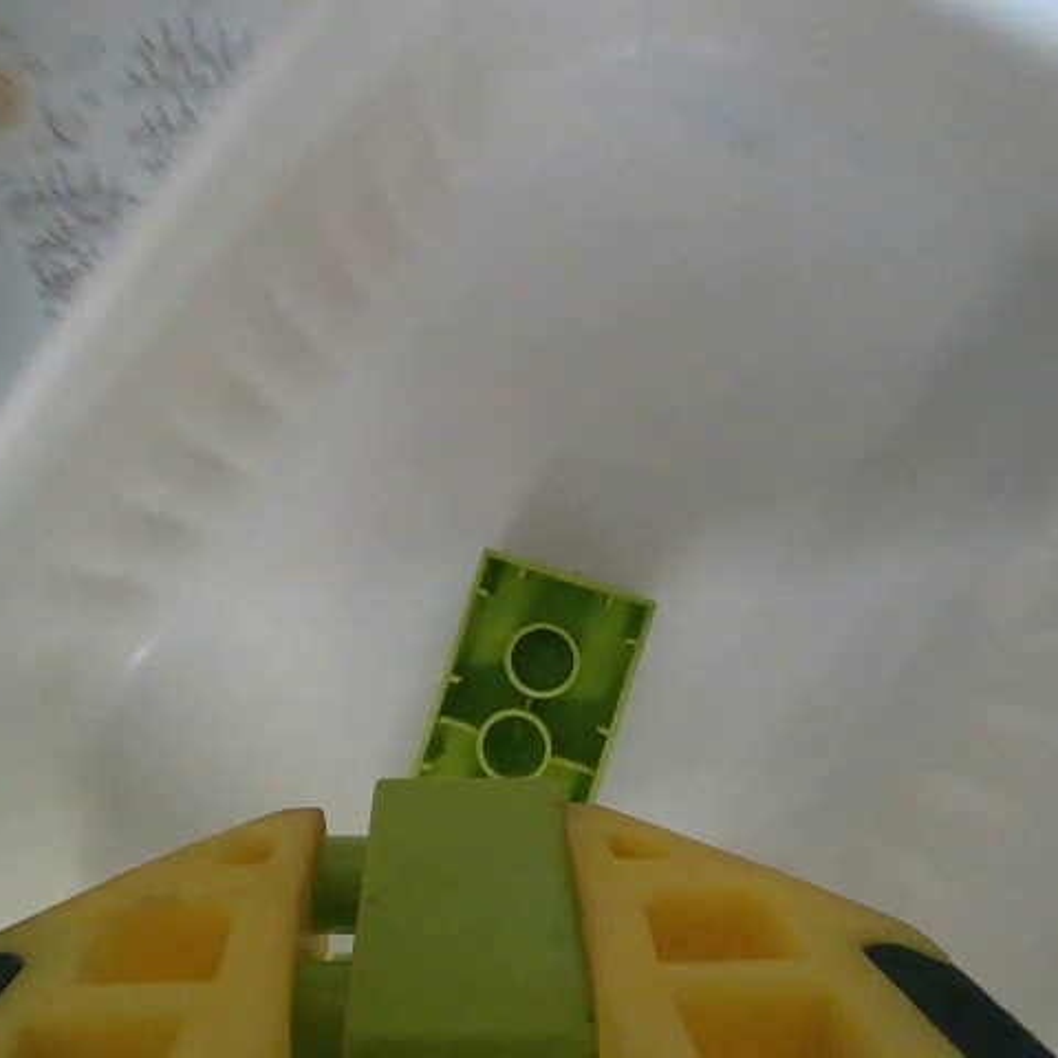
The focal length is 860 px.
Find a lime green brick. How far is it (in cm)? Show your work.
Pixel: (461, 904)
Opposite edges: (358, 918), (578, 918)
Span in the image = 578 − 358 = 220 px
Actual span ≈ 1.8 cm
Depth = focal length × actual span / span in the image = 860 × 1.8 / 220 = 7.0 cm
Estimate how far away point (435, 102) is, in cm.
16.3
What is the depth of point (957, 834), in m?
0.14
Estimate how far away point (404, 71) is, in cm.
15.0
